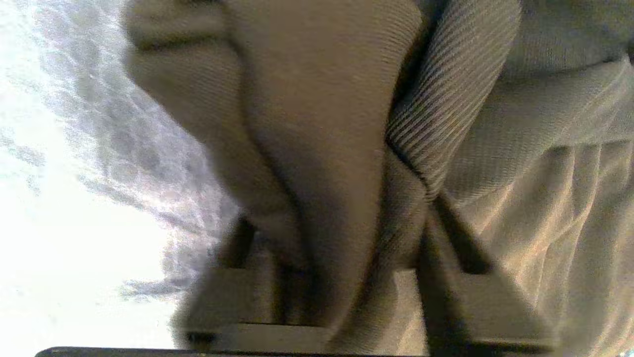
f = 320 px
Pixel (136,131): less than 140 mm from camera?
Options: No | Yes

Yes

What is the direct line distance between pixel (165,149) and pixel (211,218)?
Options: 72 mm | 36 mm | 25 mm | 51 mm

25 mm

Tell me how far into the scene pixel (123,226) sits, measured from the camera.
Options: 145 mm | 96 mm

96 mm

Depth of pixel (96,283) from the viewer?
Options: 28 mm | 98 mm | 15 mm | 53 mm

98 mm

